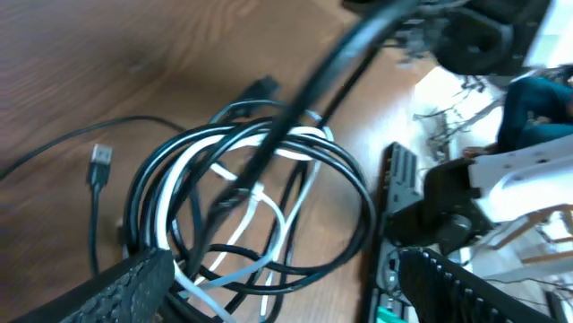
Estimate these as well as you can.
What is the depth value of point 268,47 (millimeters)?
583 mm
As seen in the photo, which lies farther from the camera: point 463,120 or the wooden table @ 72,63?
point 463,120
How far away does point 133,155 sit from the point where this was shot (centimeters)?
34.8 cm
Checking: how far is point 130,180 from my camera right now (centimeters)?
33.1 cm
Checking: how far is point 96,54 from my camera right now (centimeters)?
39.5 cm
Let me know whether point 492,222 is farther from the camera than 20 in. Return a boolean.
false
